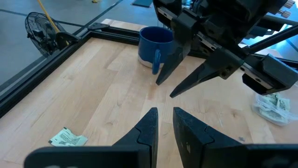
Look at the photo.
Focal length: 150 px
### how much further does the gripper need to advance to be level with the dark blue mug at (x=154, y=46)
approximately 299 mm

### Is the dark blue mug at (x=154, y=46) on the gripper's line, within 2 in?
yes

